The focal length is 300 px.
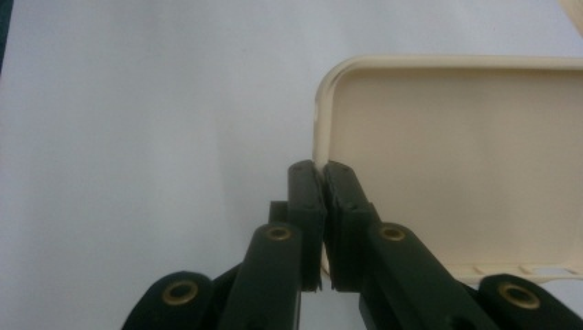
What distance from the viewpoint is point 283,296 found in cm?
5.2

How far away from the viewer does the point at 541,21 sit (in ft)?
0.987

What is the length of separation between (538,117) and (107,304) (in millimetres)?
191

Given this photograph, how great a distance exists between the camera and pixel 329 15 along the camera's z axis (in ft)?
0.788

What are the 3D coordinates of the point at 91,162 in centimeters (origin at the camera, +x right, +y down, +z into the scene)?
(-11.1, -0.1, 16.5)

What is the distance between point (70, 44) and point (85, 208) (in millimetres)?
108

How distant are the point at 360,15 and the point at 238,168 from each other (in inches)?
6.66

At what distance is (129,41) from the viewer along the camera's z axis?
7.70 inches

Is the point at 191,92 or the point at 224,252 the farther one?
the point at 191,92

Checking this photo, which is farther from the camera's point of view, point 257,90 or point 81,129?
point 257,90

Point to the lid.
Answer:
(455,157)

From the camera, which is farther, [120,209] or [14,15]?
[14,15]

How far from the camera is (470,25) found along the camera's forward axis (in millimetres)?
275

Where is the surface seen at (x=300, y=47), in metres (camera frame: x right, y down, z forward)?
(0.007, -0.087, 0.223)

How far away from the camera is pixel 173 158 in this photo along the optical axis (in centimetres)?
17.5

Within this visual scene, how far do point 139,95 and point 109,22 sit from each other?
0.197 ft

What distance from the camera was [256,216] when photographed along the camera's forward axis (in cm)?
17.3

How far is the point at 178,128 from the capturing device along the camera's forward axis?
0.596 ft
